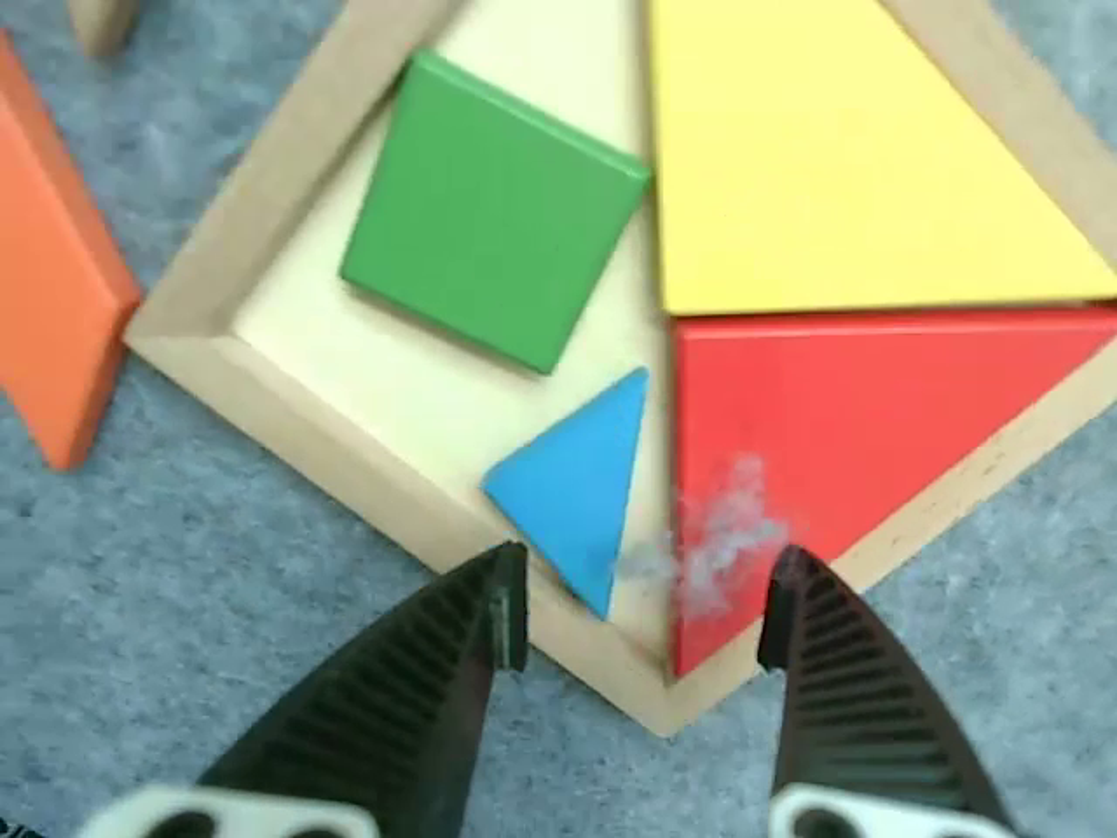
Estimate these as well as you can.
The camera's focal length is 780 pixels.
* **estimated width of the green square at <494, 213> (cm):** 3.5
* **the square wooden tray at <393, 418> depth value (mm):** 137
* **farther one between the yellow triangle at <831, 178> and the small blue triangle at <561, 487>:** small blue triangle
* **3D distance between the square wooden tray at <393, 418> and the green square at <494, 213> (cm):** 4.2
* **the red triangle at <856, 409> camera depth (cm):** 12.5
